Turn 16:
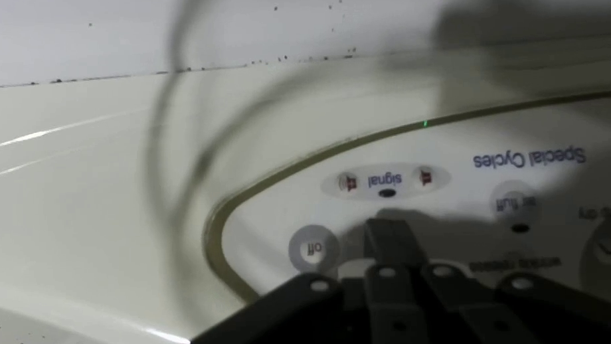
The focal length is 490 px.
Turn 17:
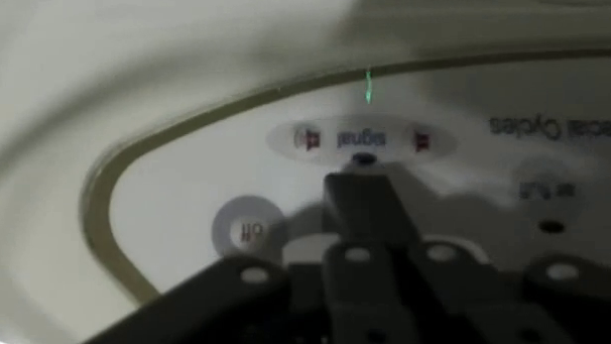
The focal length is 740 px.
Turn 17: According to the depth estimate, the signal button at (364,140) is 0.190 meters from the camera.
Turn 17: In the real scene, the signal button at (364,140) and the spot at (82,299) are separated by 0.079 meters, point to point.
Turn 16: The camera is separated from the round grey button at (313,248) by 0.177 meters.
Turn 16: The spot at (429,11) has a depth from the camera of 0.190 meters.
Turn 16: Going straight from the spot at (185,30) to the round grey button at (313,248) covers 0.098 meters.
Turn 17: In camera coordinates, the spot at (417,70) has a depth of 0.199 meters.
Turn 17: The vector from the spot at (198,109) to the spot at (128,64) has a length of 0.022 meters.
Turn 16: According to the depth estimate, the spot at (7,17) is 0.184 meters from the camera.
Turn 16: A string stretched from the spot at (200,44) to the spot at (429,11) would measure 0.090 meters.
